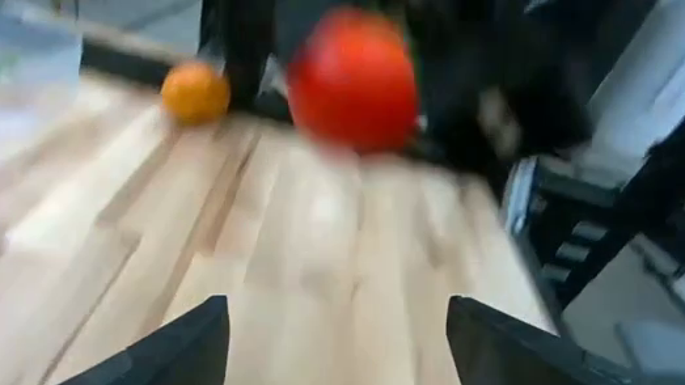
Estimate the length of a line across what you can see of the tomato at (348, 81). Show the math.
True size ≈ 3.3 cm
Edges: (287, 81), (414, 81)
Size in pixels = 414 − 287 = 127 px
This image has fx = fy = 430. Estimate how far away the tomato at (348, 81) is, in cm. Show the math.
Depth = focal length × true size ÷ size in pixels = 430 × 3.3 ÷ 127 = 11.2 cm
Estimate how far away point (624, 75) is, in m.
3.60
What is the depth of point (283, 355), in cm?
29.0
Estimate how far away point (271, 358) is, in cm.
28.6
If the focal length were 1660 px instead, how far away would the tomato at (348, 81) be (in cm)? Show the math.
Depth = focal length × true size ÷ size in pixels = 1660 × 3.3 ÷ 127 = 43.1 cm
